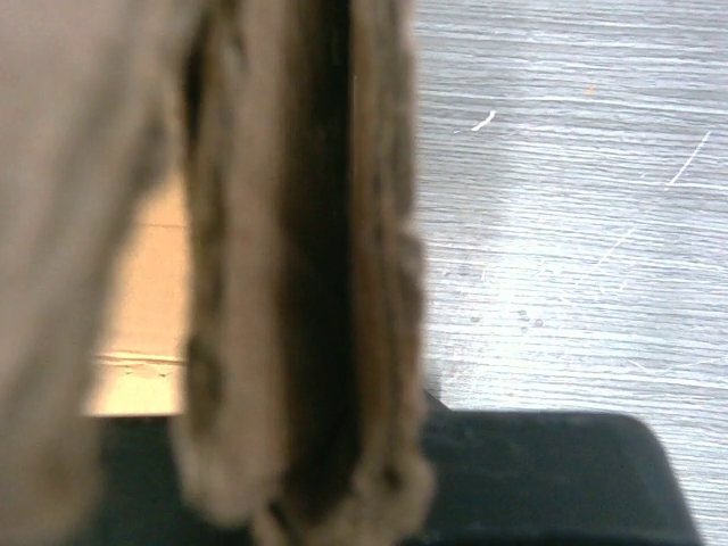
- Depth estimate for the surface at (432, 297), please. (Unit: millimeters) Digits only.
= 205
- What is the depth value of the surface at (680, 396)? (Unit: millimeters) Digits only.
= 209
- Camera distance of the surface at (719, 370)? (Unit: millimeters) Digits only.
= 208
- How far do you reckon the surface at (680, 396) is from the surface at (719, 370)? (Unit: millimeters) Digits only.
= 21
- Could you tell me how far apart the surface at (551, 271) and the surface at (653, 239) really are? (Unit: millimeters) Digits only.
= 49
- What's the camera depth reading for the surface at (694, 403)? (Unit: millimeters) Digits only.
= 209
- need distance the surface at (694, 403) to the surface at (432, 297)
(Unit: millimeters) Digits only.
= 135
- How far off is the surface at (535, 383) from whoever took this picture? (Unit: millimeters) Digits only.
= 209
